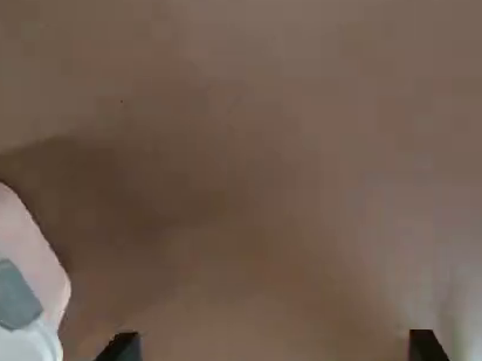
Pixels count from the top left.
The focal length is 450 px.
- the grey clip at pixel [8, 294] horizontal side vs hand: left
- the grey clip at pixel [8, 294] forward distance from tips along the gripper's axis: 26 cm
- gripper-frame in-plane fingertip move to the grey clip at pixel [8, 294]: 27 cm to the left / 9 cm down
